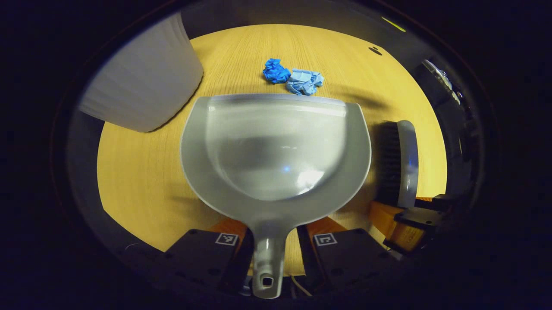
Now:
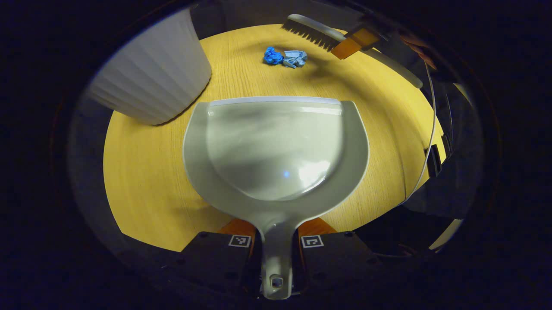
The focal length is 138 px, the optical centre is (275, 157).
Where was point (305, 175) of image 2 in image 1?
moved
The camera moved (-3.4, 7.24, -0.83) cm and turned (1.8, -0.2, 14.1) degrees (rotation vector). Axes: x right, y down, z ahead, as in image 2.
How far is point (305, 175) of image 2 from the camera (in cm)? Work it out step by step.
Same point in image 1: it moved, so can't triangulate
Depth ≈ 13.4 cm
